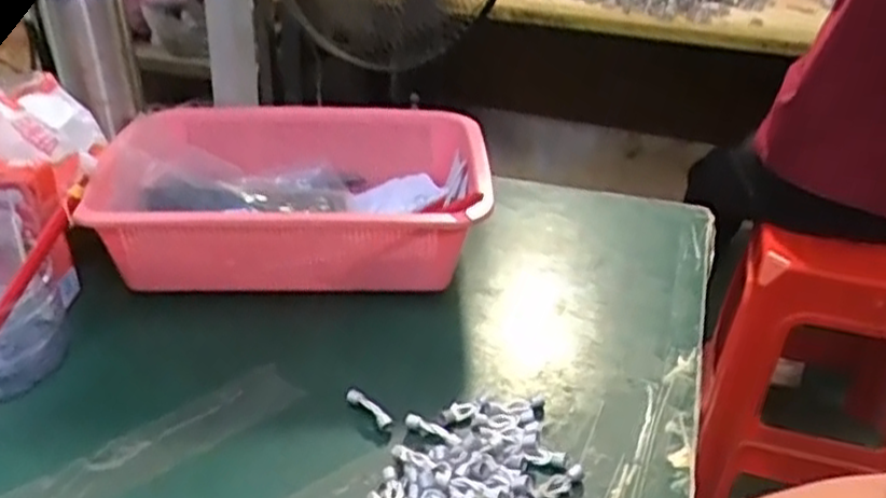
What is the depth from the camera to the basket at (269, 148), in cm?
64.2
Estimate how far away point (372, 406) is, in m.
0.483
